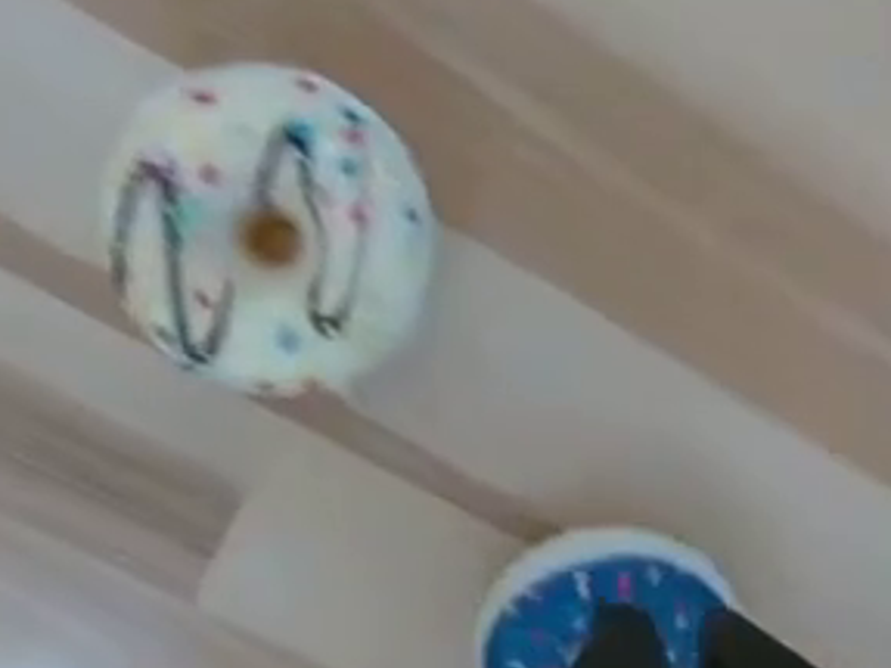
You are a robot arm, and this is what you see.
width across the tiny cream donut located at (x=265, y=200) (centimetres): 5
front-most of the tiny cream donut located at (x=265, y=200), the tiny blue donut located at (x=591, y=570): tiny cream donut
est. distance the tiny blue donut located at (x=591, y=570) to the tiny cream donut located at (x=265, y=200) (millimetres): 77
